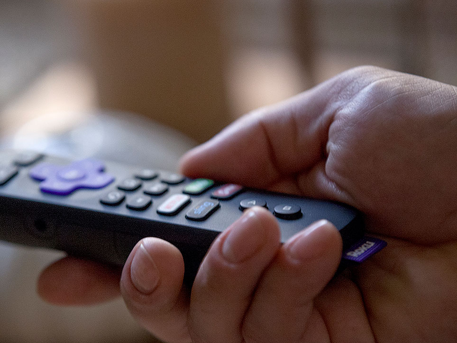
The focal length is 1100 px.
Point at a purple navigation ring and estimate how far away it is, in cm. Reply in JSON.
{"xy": [71, 176], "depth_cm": 33.7}
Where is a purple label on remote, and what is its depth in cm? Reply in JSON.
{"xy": [364, 249], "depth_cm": 29.2}
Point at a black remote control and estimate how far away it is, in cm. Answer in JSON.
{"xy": [118, 207], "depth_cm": 32.1}
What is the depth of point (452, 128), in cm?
30.3
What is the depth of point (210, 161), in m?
0.35
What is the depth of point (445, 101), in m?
0.31
